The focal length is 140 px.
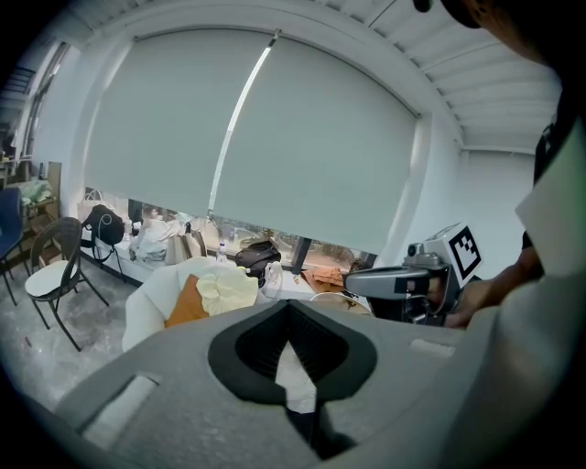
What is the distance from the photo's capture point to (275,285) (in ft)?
3.43

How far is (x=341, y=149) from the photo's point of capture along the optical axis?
101.7 cm

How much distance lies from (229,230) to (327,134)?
132.7 cm

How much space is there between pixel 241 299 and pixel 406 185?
6.154 ft

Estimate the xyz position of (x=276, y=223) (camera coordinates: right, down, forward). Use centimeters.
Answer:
(-11.3, -6.5, 109.0)

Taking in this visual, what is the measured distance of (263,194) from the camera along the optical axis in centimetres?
101.2

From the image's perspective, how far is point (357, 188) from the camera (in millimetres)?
1136

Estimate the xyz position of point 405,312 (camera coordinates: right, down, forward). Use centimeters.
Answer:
(16.1, 11.5, 14.4)

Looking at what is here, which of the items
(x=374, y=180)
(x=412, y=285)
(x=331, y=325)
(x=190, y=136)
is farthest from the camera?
(x=374, y=180)

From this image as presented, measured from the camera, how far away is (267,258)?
3.712 feet

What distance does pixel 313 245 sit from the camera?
1.56 metres

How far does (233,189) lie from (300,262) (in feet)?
2.84

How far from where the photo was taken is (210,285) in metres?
0.69

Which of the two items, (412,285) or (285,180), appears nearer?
(412,285)

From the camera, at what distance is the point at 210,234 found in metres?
1.28

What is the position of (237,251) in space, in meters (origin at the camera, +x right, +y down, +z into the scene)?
(-0.512, 0.197, 1.289)

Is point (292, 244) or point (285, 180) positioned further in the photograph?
point (292, 244)

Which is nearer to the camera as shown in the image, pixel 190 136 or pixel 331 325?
pixel 331 325

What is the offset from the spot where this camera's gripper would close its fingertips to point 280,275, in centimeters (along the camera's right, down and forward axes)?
(-8.5, 29.7, 95.8)

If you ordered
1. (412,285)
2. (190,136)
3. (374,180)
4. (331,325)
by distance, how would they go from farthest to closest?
(374,180), (190,136), (412,285), (331,325)

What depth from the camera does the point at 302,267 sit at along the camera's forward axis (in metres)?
1.37

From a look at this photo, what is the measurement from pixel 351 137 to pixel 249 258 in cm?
132.8

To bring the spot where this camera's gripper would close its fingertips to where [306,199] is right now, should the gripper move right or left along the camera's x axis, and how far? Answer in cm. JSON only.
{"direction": "right", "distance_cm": 11.9}

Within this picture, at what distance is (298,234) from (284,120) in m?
0.92

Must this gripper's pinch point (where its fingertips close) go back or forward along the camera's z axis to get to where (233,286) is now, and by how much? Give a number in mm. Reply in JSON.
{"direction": "forward", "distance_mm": 659}

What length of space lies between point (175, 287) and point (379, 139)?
1.99 meters

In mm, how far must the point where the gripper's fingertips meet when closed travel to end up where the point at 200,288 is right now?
778
